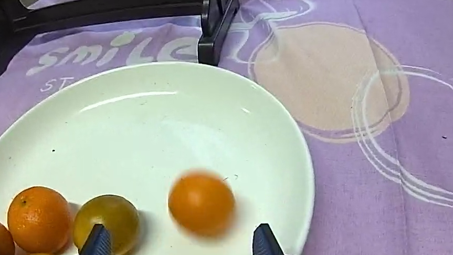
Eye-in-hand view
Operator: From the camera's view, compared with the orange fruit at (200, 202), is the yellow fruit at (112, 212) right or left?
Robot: left
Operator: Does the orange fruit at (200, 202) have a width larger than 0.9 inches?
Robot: yes
